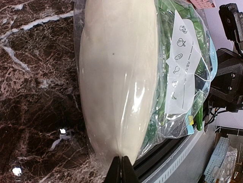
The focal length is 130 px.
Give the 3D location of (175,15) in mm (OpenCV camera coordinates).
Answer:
(57, -76, 107)

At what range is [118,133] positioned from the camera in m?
0.088

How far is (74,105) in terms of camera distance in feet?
0.403

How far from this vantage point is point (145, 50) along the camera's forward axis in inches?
3.68

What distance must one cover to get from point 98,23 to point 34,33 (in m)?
0.063

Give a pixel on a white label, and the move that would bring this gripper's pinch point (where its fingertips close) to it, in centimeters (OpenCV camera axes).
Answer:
(184, 68), offset (6.5, -7.8, 2.8)

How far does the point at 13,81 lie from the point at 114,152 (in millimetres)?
102

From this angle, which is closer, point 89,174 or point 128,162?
point 128,162

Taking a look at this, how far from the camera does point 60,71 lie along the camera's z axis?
11.3 centimetres

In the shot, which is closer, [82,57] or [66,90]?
[82,57]

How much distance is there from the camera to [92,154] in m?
0.135

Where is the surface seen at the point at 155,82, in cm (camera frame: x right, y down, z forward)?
(3.2, -0.8, 10.8)

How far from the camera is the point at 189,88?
0.419 ft

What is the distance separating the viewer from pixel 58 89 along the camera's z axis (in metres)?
0.112

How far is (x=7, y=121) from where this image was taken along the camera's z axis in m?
0.082

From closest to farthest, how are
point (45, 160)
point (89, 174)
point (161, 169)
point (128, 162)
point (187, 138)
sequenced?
point (128, 162) < point (45, 160) < point (89, 174) < point (161, 169) < point (187, 138)

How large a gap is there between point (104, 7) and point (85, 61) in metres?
0.044

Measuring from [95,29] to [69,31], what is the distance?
0.146 ft

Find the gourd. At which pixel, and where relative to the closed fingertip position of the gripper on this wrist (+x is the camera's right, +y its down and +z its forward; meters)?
(117, 76), offset (-0.003, -0.064, -0.005)
